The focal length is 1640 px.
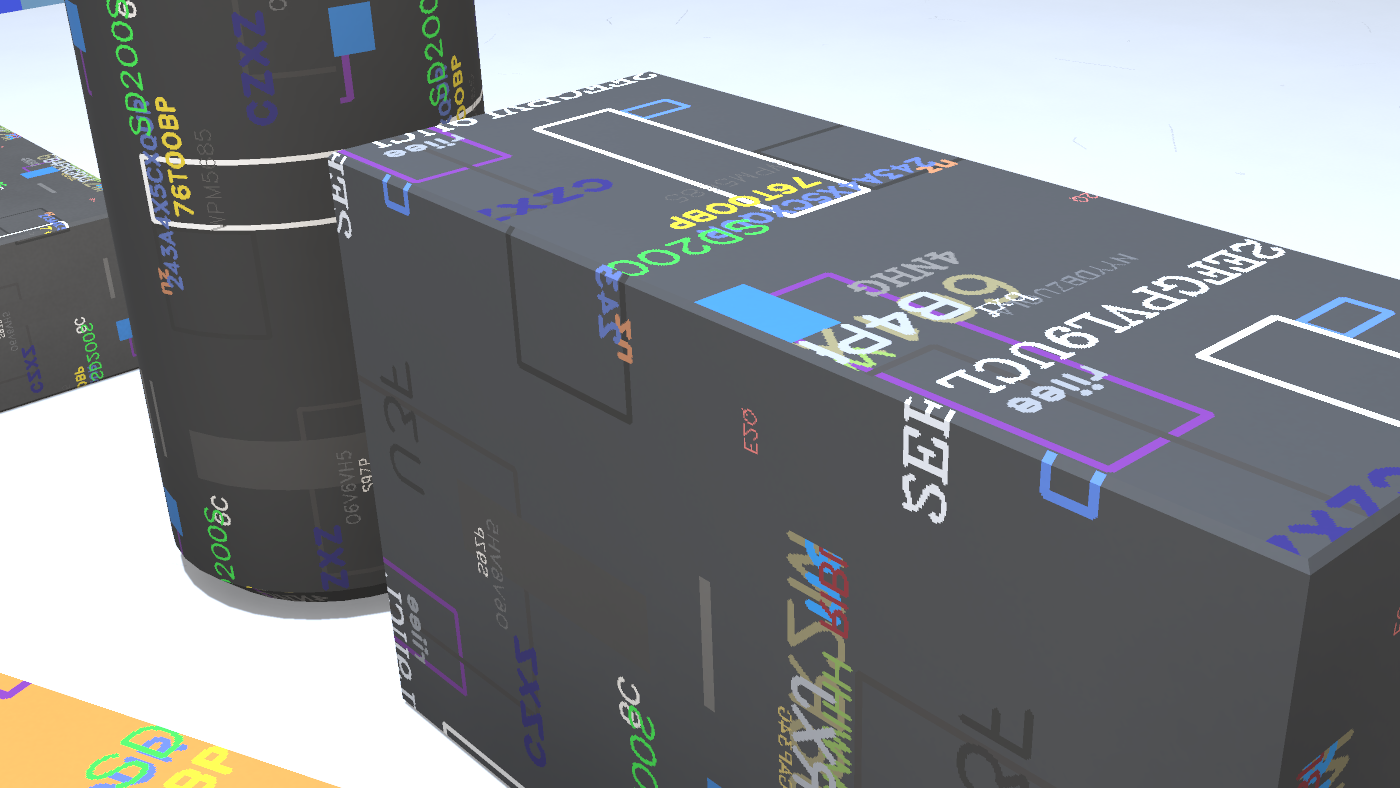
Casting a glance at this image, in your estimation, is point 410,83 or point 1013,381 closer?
point 1013,381

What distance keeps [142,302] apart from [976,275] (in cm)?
16.0

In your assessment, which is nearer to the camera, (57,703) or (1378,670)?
(1378,670)

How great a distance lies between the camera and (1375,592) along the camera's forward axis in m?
0.137

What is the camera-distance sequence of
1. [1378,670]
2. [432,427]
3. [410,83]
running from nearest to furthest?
[1378,670], [432,427], [410,83]

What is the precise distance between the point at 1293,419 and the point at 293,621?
0.199 meters

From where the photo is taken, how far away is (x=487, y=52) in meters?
0.666

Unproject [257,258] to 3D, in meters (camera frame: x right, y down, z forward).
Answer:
(-0.072, -0.022, 0.266)

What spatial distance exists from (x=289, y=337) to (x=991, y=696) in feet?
0.503

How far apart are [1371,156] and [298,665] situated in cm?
38.0

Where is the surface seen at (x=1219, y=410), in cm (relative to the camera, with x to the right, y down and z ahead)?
(4.8, 0.2, 15.1)

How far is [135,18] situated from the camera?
25.2 cm

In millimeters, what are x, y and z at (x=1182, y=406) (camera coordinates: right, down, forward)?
(45, 1, 152)

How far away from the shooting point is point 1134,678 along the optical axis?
145mm

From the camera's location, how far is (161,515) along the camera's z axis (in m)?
0.333

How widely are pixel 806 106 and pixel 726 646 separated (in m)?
0.411

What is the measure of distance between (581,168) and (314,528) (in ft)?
0.331

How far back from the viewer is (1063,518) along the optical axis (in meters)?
0.145

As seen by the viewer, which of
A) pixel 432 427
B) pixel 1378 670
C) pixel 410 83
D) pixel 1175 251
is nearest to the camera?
pixel 1378 670

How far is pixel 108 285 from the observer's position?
0.386 metres

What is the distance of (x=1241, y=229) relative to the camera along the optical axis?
18.03 inches

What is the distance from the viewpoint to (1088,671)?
149mm
